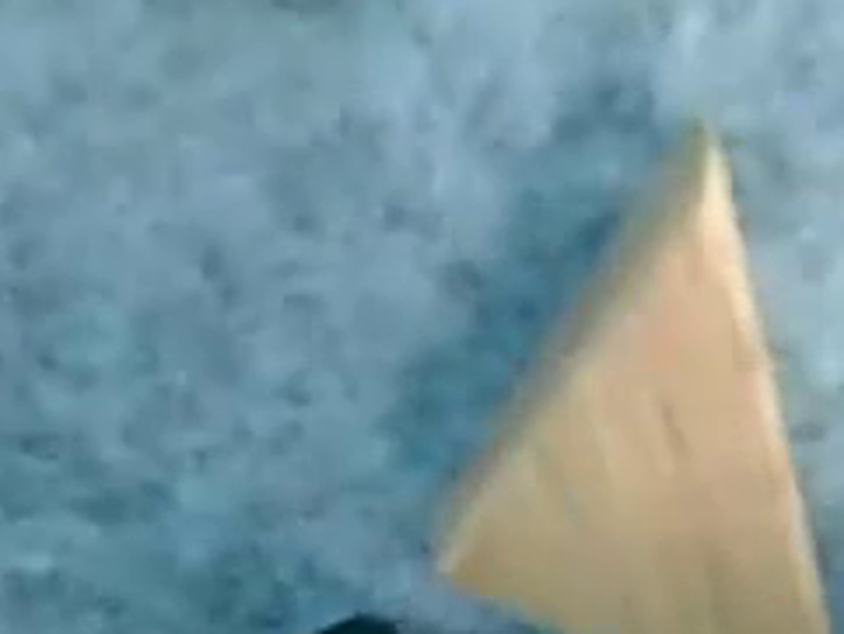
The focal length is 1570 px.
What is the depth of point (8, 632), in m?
0.117
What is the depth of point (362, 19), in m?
0.094
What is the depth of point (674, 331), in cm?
9.7
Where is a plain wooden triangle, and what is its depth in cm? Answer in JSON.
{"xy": [628, 513], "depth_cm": 10.3}
